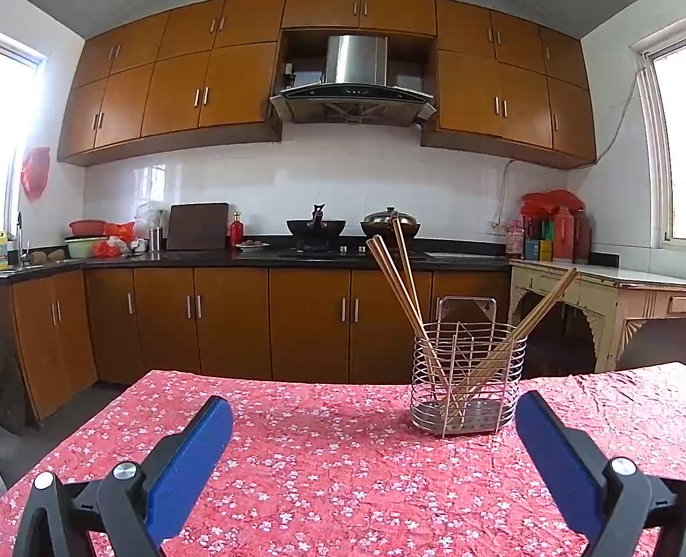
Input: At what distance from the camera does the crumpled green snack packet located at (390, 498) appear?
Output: I can't find the crumpled green snack packet in this picture.
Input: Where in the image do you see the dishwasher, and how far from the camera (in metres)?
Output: The camera can't see the dishwasher from here.
